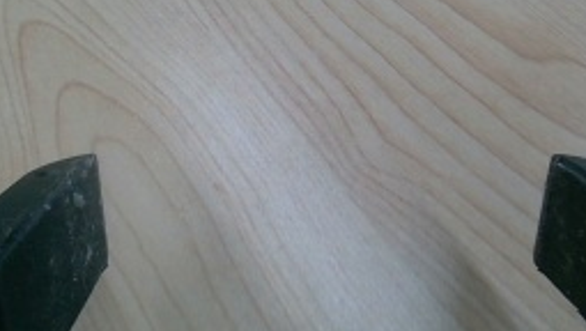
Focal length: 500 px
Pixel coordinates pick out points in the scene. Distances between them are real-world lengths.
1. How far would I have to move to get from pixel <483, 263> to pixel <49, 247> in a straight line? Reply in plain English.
Looks like 9.4 cm.
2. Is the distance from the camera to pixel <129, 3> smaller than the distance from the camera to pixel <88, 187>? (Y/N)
N.
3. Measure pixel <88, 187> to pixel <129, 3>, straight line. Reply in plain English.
Best guess: 8.9 cm.
